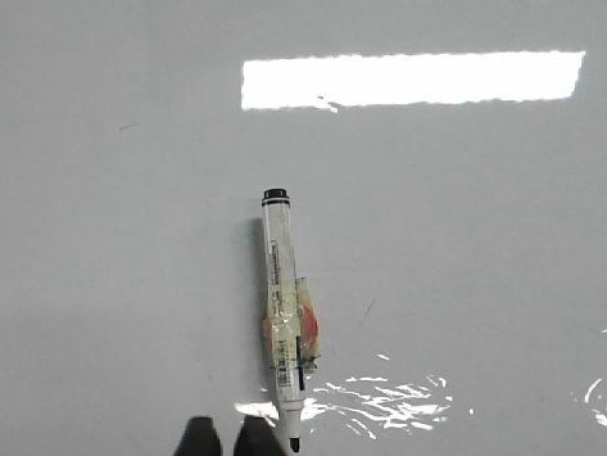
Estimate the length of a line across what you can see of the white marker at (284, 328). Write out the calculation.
Actual size ≈ 13.7 cm
Edges: (272, 189), (296, 451)
Size in the image = sqrt((296 - 272)^2 + (451 - 189)^2) = 263 px
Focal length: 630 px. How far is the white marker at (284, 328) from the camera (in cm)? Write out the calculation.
Depth = focal length * actual size / size in the image = 630 * 13.7 / 263 = 32.8 cm
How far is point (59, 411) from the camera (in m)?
0.340
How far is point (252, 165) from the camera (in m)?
0.362
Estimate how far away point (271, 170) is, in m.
0.362
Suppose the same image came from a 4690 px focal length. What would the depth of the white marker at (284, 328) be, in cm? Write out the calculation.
Depth = focal length * actual size / size in the image = 4690 * 13.7 / 263 = 244.3 cm
